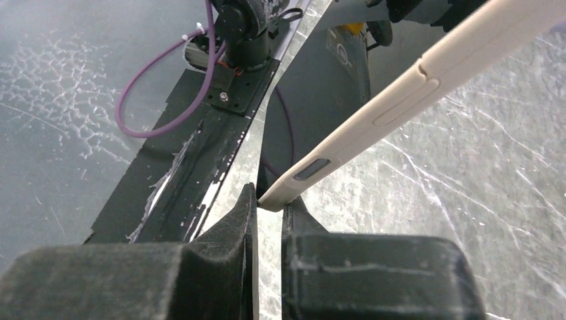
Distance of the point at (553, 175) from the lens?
39.0cm.
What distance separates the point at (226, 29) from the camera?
35.6cm.
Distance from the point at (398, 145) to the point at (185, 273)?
40.4cm.
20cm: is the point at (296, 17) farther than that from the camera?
Yes.
